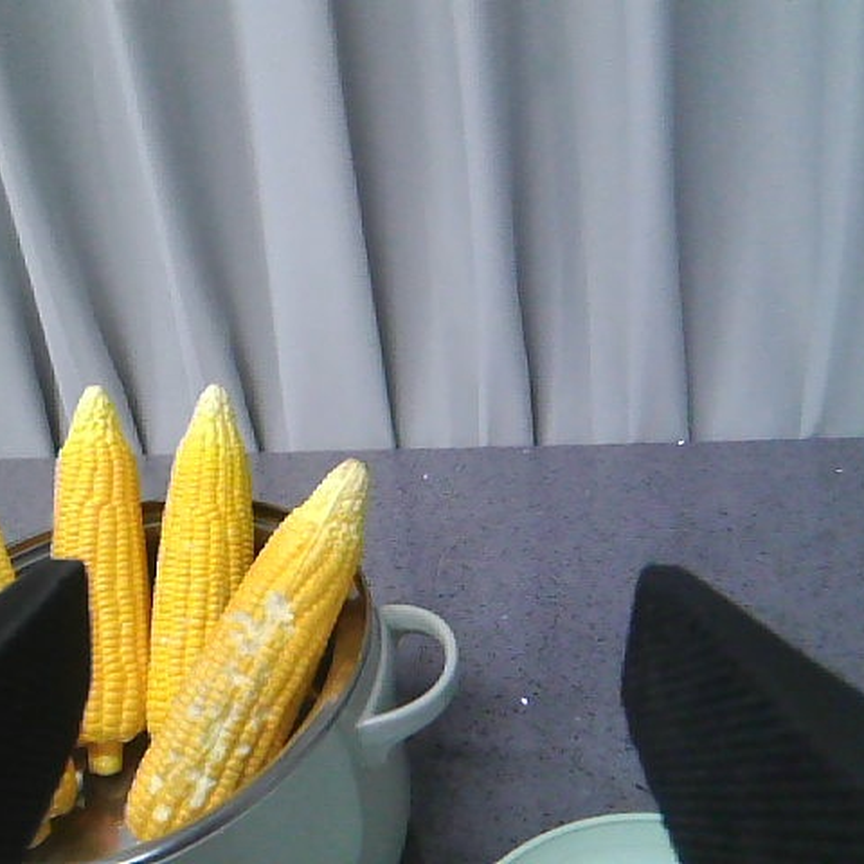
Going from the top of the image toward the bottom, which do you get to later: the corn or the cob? the corn
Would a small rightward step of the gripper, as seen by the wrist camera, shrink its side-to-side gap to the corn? no
